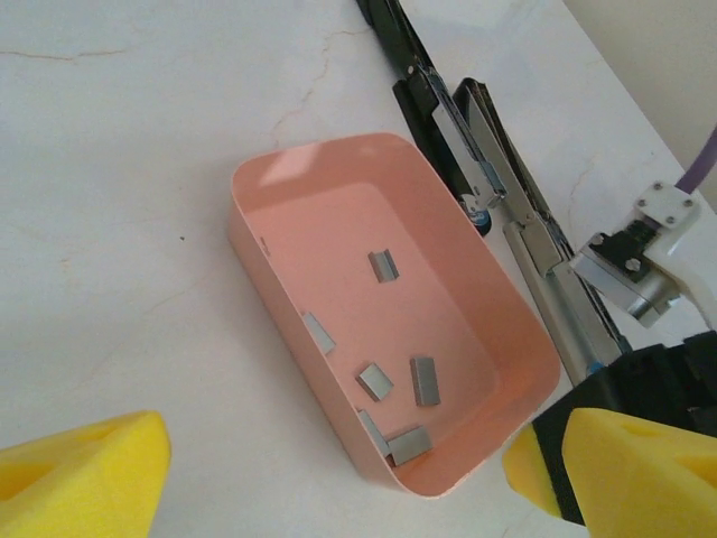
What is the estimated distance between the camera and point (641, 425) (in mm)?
81

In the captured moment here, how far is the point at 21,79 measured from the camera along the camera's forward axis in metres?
0.23

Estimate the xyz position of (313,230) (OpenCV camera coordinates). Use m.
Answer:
(-0.028, -0.023, 0.269)

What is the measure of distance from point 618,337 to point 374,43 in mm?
313

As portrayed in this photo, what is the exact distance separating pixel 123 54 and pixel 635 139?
562 mm

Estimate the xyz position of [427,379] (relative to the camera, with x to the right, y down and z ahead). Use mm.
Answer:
(39, 63, 250)

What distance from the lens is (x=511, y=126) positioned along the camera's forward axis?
430 millimetres

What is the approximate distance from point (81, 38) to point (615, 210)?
1.539 ft

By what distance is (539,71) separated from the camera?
51.5 cm

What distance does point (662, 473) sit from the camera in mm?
65

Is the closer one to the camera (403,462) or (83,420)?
(83,420)

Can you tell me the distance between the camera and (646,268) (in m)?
0.20

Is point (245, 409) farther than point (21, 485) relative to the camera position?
Yes

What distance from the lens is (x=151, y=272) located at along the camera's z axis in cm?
21.7

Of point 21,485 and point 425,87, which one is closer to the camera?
point 21,485

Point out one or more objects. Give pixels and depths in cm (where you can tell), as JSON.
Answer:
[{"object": "stapler", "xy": [493, 191], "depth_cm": 30.8}, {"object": "shallow pink tray", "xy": [291, 303]}]

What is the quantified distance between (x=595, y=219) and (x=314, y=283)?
1.001 feet

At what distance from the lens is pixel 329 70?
34.9 centimetres
